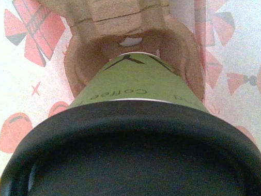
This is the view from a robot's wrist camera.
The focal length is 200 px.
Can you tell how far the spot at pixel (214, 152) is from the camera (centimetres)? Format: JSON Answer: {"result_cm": 7}
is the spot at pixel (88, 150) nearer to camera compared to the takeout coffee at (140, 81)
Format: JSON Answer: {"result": true}
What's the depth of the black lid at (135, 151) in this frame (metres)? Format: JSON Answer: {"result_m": 0.06}
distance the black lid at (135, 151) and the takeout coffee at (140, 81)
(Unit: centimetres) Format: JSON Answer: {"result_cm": 4}
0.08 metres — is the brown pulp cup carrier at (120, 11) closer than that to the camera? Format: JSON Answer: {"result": false}
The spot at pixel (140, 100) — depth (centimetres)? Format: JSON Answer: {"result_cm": 6}
